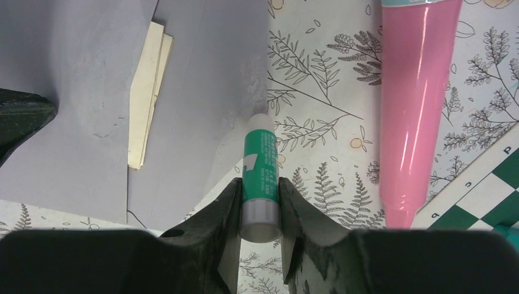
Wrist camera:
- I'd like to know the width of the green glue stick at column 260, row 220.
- Roughly 18 mm.
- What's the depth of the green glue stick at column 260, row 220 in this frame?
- Roughly 111 mm.
